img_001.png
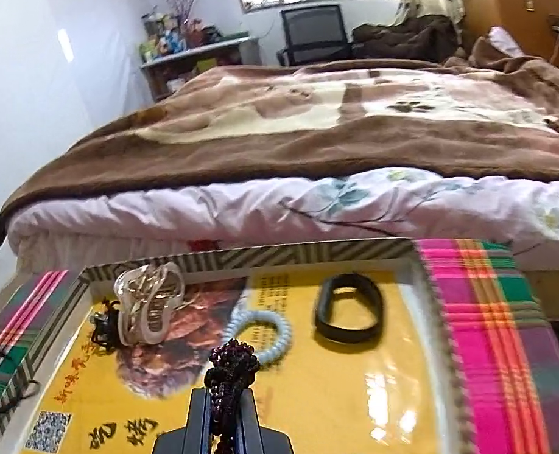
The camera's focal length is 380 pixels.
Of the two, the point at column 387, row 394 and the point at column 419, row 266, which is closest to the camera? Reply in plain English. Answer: That's the point at column 387, row 394.
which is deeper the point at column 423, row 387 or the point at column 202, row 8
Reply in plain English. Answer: the point at column 202, row 8
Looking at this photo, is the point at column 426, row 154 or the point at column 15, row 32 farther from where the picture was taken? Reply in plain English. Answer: The point at column 15, row 32 lies farther out.
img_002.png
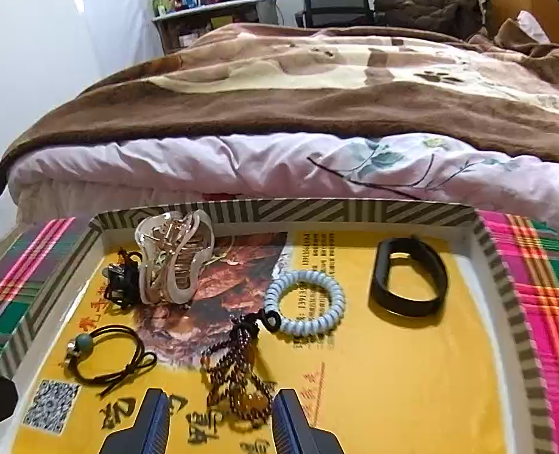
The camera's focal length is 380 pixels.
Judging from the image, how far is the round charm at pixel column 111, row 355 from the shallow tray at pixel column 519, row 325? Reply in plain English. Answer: About 26.0 cm apart.
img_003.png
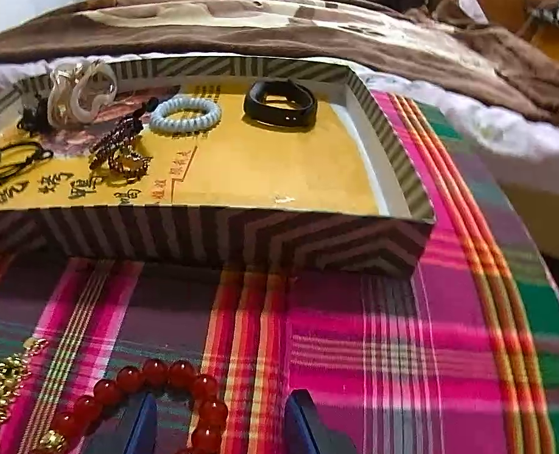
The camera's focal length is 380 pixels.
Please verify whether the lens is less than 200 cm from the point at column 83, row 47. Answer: yes
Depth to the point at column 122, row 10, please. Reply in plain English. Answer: 80.9 cm.
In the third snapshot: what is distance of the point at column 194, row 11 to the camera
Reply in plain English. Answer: Roughly 89.1 cm.
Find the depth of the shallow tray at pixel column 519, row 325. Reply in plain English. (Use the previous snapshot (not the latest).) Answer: Looks like 18.3 cm.
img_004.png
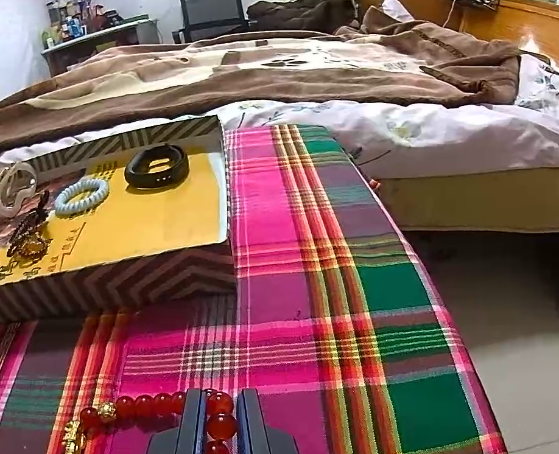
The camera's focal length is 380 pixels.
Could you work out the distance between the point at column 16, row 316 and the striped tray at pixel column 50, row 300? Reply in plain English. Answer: approx 3.3 cm
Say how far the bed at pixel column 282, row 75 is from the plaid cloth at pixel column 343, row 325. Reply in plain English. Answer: It's about 85.7 cm.
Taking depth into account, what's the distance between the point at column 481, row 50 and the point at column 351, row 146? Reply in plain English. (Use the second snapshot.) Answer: Somewhere around 145.4 cm.
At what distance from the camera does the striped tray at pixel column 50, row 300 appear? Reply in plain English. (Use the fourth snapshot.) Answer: The striped tray at pixel column 50, row 300 sits about 18.3 cm away.
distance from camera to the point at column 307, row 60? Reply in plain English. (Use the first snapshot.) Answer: The point at column 307, row 60 sits about 246.8 cm away.
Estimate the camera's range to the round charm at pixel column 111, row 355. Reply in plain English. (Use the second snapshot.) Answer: 22.0 cm.
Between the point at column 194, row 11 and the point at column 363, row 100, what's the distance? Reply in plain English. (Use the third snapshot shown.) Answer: I get 83.6 cm.
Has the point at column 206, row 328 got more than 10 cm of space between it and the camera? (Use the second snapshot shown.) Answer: yes
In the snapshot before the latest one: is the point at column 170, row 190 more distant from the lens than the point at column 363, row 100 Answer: no
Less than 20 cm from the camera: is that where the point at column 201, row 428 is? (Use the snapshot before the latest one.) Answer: yes
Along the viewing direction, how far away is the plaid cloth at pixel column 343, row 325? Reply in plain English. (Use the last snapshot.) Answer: 18.3 cm.
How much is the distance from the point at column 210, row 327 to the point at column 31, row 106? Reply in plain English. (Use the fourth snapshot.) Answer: Just about 96.1 cm.
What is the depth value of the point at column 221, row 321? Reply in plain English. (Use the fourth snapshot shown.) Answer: Looks like 18.7 cm.
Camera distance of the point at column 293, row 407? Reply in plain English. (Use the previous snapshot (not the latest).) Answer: That's 10.2 cm.
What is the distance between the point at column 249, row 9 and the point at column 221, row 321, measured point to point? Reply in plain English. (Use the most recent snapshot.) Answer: Close to 252.5 cm.
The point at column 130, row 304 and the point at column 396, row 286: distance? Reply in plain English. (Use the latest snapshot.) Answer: ~15.1 cm
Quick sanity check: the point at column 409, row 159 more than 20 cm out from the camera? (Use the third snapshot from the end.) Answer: yes
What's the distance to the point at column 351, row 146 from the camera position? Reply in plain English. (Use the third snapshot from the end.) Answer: The depth is 55.9 cm.
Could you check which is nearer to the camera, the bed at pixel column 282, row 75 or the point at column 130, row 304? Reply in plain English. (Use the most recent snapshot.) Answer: Should be the point at column 130, row 304.
